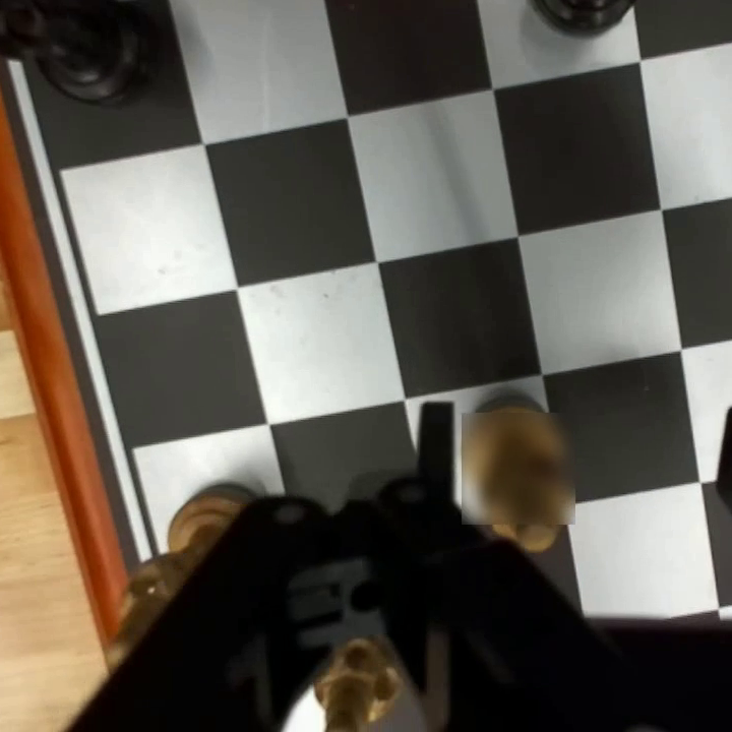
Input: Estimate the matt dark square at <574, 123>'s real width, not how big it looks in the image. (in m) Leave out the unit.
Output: 0.04
